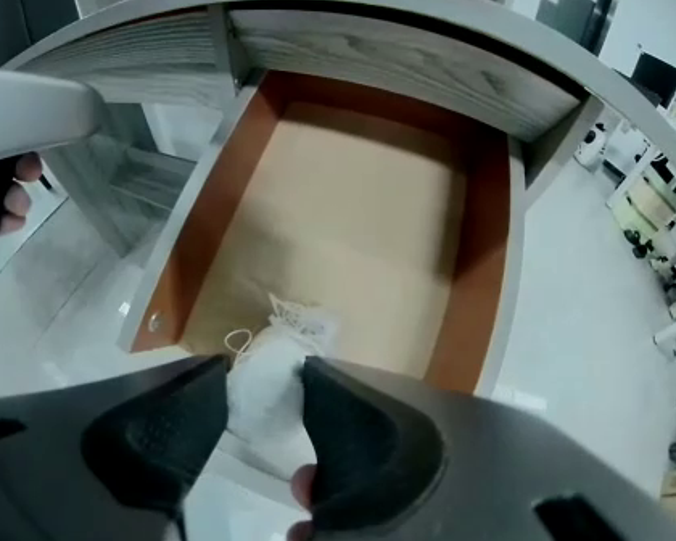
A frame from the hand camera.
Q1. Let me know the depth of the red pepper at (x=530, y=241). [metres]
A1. can't see any red pepper

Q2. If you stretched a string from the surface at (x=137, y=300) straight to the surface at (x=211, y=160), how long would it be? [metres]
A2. 0.096m

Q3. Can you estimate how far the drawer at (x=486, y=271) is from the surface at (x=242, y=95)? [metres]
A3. 0.194m

